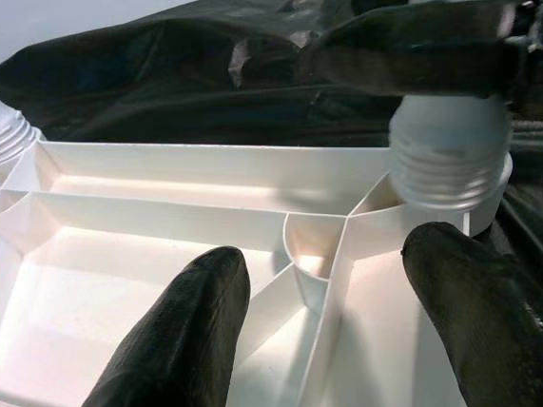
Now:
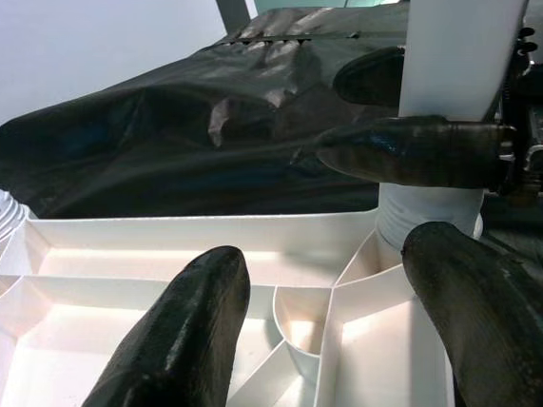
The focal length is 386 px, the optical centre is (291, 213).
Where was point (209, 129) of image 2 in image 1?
[229, 68]
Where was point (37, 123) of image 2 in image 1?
[54, 51]
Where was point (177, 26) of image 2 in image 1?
out of view
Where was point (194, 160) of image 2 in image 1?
[211, 96]
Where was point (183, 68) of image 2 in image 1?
[206, 7]
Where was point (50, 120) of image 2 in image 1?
[67, 49]
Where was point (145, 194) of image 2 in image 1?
[159, 127]
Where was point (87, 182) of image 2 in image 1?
[102, 112]
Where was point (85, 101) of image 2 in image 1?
[103, 32]
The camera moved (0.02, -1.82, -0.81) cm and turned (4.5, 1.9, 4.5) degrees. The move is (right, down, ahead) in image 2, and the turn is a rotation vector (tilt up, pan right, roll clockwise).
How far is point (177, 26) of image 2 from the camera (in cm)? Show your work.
Same point in image 1: out of view, so can't triangulate
Depth ≈ 57.3 cm
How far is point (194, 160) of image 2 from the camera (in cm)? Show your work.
Same point in image 1: (211, 96)
Lens distortion: small
Without the rotation = (211, 96) rotated by (-4.5, -1.9, -4.5) degrees = (192, 135)
Disparity in y = 135 − 160 = -25 px
Pixels from centre = 135 − 213 = -78 px
Depth = (focal length × move down − pixels from centre × move ahead) ÷ disparity = (386 × (-1.82) − (-78) × (-0.81)) ÷ (-25) = (-702.52 − 63.18) ÷ (-25) = -765.7 ÷ (-25) = 30.6 cm
